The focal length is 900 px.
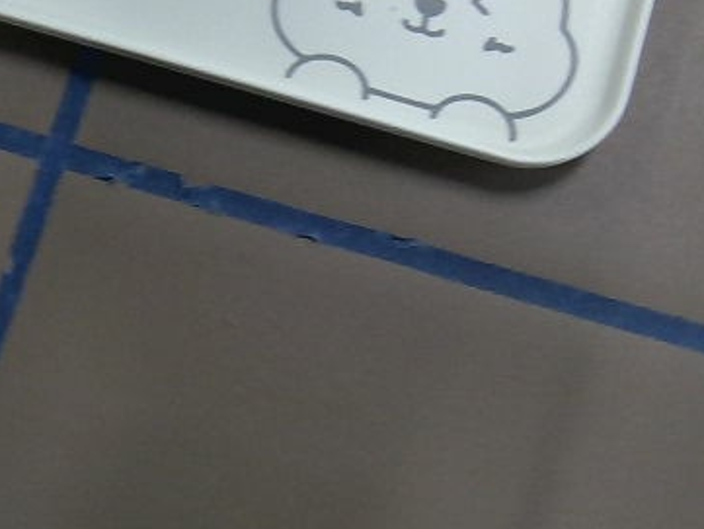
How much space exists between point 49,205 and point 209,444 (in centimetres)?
10.4

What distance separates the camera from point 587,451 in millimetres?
308

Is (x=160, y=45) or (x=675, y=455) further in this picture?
(x=160, y=45)

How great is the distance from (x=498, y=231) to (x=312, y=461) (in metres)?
0.10

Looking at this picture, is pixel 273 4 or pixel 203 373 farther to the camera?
pixel 273 4

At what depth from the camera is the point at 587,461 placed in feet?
1.01

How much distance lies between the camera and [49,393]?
0.31 meters

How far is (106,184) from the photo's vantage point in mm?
325

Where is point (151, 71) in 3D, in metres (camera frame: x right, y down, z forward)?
(-0.074, -0.072, 0.333)

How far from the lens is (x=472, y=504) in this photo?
305 millimetres

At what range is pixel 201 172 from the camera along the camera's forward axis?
1.069 feet

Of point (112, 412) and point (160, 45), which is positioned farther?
point (160, 45)

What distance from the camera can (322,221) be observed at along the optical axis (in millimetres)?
323

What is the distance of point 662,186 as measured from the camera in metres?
0.33

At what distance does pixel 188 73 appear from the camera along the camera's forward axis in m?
0.33

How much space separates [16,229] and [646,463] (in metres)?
0.23

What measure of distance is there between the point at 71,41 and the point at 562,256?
0.20 metres

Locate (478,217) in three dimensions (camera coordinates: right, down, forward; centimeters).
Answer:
(4.5, -1.7, 32.3)

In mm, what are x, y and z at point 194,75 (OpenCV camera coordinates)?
(-57, -68, 326)

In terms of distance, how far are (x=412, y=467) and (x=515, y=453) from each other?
1.39 inches

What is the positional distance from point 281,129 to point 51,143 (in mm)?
85
